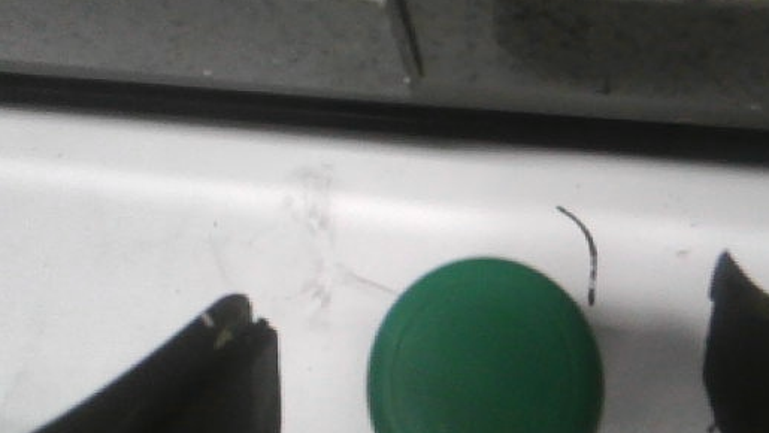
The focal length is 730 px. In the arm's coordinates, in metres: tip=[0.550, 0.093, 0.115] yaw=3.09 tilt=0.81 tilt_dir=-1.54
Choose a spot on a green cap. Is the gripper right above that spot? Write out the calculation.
Green cap: pixel (487, 384)
Spot straight below the gripper: (492, 347)
Gap right in the image ~ -0.001 m
Gap up in the image ~ -0.005 m
Image right, in the arm's axes = (cos(yaw), sin(yaw)) = (cos(3.09), sin(3.09)) = (-0.999, 0.052)
Image up, in the arm's axes = (-sin(yaw), cos(yaw)) = (-0.052, -0.999)
Move = gap right * image right + gap up * image up = -0.001 * (-0.999, 0.052) + (-0.005) * (-0.052, -0.999) = (0.001, 0.005) m
Goal = tip + move = (0.550, 0.093) + (0.001, 0.005) = (0.551, 0.098) m
Length of the move = sqrt(0.001**2 + 0.005**2) = 0.005 m
Lined up (within 0.02 m)? 0.005 < 0.02, so yes
